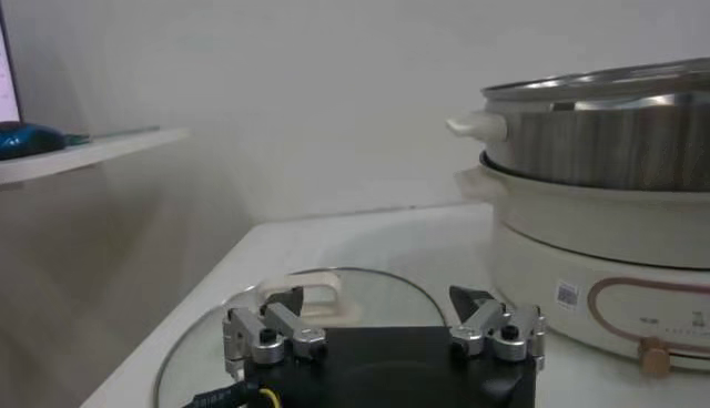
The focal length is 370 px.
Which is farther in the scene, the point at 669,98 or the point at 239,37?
the point at 239,37

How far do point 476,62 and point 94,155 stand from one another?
58.0 cm

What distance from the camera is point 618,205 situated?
0.253m

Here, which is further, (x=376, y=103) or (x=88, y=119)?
(x=88, y=119)

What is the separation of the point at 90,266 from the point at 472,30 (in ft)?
3.068

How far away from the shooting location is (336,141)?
688mm

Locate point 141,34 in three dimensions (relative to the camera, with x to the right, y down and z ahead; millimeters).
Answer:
(-394, -313, 654)

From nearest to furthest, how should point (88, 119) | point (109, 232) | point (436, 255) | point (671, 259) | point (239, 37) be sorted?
point (671, 259) → point (436, 255) → point (239, 37) → point (88, 119) → point (109, 232)

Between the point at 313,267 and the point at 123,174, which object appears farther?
the point at 123,174

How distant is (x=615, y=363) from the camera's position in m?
0.292

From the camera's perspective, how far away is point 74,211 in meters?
0.779

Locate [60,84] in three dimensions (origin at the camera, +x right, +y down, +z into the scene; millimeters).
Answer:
(-574, -236, 694)

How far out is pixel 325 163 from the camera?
0.704m

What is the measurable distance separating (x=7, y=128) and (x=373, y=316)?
1.458 feet

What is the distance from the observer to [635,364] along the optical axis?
11.33 inches

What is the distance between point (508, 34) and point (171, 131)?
0.590 metres

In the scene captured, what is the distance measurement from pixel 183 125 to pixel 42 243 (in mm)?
455

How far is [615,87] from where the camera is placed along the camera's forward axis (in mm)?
233

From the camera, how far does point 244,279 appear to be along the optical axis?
51.5 centimetres

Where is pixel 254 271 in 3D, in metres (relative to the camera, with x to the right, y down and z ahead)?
(-0.154, 0.094, 0.539)

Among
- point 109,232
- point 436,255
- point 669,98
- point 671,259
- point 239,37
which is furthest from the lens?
point 109,232

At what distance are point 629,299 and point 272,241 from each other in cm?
51.5

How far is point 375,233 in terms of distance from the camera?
0.624m
